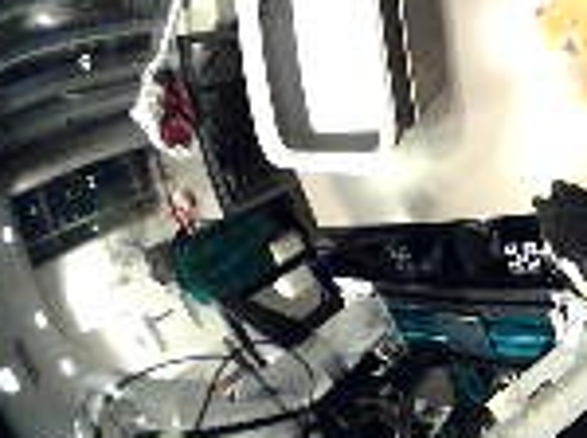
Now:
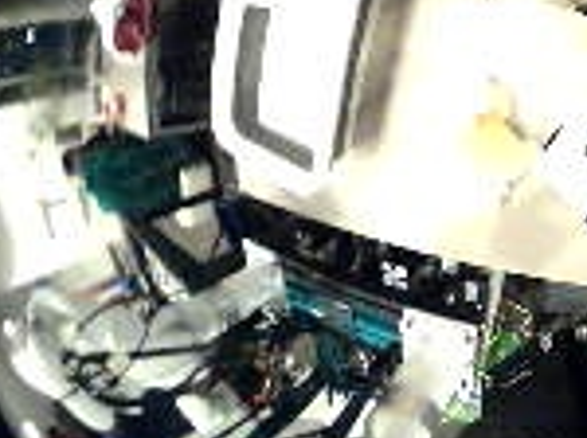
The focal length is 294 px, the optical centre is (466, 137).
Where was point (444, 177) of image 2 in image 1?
[547, 93]
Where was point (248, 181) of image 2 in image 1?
[321, 206]
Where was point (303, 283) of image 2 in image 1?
[415, 307]
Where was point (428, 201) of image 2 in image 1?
[537, 135]
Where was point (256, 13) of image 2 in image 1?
[275, 18]
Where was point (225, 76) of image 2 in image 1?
[260, 90]
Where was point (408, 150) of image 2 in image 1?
[490, 80]
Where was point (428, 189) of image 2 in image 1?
[532, 119]
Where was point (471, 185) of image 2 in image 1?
[586, 87]
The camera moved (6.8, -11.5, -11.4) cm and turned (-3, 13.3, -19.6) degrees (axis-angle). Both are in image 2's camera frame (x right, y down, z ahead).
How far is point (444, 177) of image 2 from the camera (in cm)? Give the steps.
Match in image 1: (547, 93)
Lens distortion: small
Corrected for the turn = (547, 93) rotated by (3, -13.3, 19.6) degrees = (491, 97)
Disparity in y = 97 - 177 = -80 px
Pixels from centre = 97 - 137 = -40 px
Depth = (focal length * move down - pixels from centre * move ahead) / disparity = (294 * (-11.5) - (-40) * (-11.4)) / (-80) = (-3381 - 456) / (-80) = -3837 / (-80) = 48.0 cm
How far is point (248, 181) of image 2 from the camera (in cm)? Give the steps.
Match in image 1: (321, 206)
Lens distortion: too large to triangulate
Depth ≈ 65.8 cm
